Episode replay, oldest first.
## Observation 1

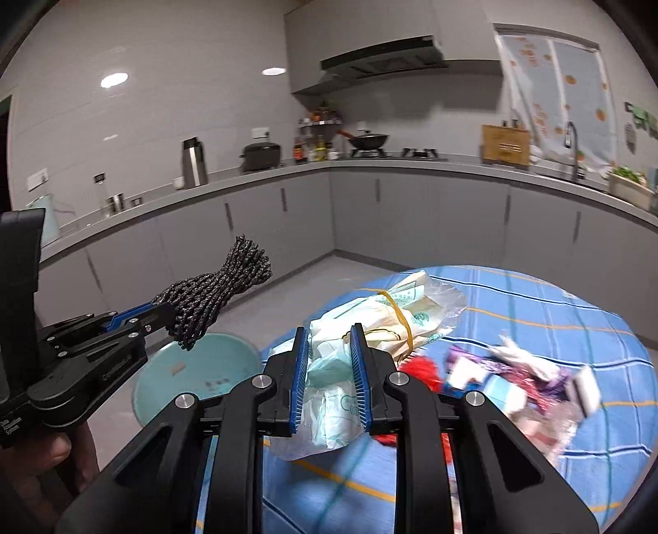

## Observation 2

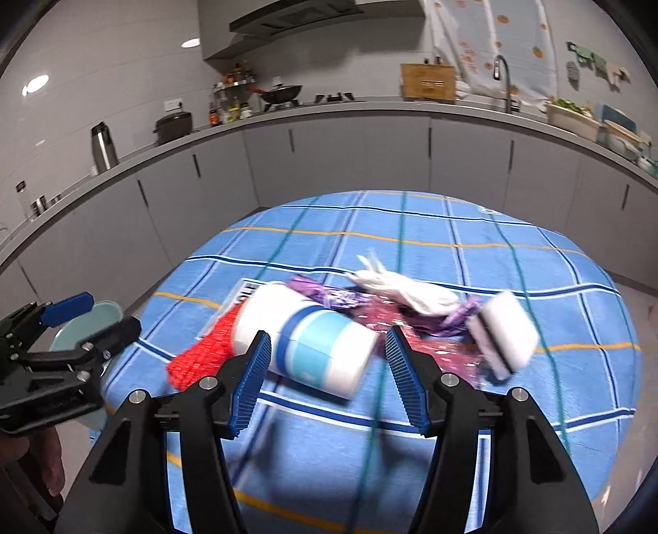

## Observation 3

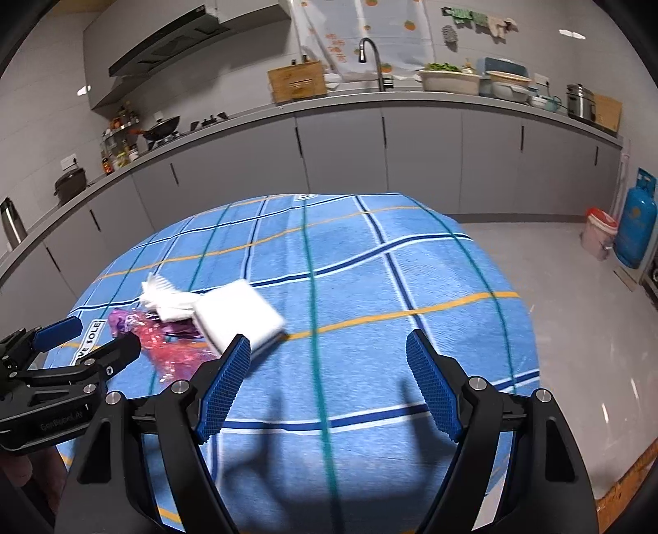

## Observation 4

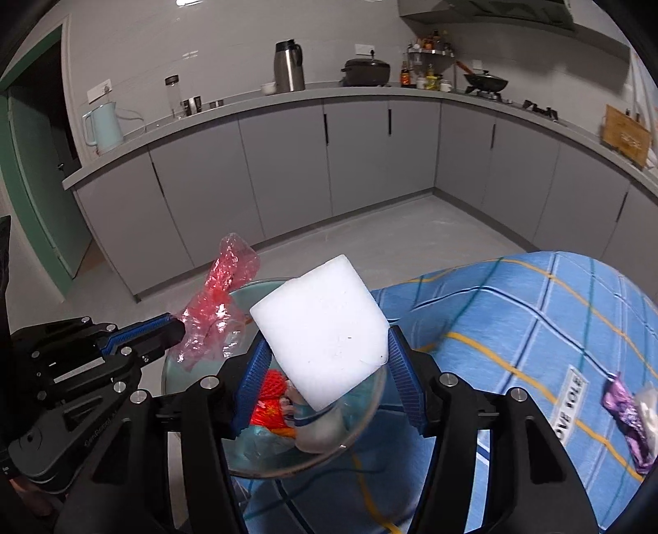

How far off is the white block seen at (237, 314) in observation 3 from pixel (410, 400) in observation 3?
About 0.4 feet, straight-line.
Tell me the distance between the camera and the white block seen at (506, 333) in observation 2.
Close to 0.5 feet.
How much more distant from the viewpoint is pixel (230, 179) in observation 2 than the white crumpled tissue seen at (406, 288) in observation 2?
Depth difference is 4.5 feet.
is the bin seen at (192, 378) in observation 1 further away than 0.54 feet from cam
Yes.
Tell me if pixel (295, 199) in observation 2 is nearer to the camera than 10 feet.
Yes.
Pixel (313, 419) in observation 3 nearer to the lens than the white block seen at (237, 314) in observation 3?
Yes.
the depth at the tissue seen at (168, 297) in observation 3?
The camera is 0.7 feet from the tissue seen at (168, 297) in observation 3.
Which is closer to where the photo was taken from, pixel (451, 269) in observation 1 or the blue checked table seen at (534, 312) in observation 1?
Closer: the blue checked table seen at (534, 312) in observation 1
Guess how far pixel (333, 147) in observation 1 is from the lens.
That's 7.5 feet.
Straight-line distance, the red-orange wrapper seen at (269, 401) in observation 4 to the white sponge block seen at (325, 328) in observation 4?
approx 0.9 feet
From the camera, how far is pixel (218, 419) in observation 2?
Maybe 0.2 feet.
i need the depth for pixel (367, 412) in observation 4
Depth: 0.6 feet.
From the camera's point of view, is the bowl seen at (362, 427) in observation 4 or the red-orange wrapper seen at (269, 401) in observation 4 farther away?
The red-orange wrapper, I'd say.
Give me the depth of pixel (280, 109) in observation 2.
About 5.0 feet.
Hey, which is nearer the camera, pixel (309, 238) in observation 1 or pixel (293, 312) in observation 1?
Pixel (293, 312) in observation 1, I think.
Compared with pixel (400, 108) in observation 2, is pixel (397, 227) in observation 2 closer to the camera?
Yes.
